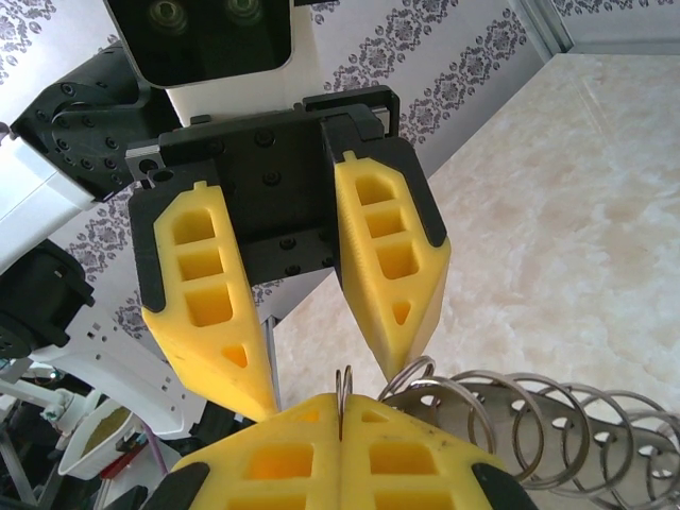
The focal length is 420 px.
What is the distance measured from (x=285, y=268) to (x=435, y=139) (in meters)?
0.672

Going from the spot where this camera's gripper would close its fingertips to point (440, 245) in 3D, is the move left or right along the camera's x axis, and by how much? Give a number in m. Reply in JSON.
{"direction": "right", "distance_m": 0.027}

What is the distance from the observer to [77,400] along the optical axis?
133.9 centimetres

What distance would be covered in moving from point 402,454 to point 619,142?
543 mm

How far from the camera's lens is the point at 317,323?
0.718 metres

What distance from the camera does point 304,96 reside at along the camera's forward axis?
15.2 centimetres

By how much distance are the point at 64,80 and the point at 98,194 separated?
0.064m

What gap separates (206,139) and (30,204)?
0.649 ft

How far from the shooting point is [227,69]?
0.426 feet

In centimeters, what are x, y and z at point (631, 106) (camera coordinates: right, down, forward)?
(35.2, -18.5, 50.0)

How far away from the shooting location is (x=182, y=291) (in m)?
0.106

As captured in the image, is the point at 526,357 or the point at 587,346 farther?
the point at 526,357

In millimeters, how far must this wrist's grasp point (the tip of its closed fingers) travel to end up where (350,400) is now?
10

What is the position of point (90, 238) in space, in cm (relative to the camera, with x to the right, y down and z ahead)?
(-43.6, -3.7, 72.5)

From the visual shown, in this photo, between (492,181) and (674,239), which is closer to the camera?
(674,239)

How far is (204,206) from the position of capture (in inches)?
4.70

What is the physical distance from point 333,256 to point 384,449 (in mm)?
108

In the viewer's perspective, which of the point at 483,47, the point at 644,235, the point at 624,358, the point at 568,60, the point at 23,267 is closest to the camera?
the point at 624,358

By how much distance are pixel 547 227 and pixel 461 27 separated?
1.358ft

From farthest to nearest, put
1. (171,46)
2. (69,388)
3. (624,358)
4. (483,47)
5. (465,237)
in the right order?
1. (69,388)
2. (483,47)
3. (465,237)
4. (624,358)
5. (171,46)

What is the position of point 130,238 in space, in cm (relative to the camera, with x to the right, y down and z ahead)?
(-37.3, -3.7, 73.8)

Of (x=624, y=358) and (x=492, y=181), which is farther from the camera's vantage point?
(x=492, y=181)

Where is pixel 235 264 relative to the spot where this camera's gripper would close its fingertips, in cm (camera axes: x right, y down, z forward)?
(-2.8, -3.4, 1.8)

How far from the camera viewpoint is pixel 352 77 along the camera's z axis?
69.6 cm

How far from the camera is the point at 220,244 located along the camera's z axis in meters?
0.113

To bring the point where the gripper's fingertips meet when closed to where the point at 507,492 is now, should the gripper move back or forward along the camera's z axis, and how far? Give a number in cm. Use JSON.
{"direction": "back", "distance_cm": 3.7}

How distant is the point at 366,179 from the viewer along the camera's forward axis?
12.7 centimetres
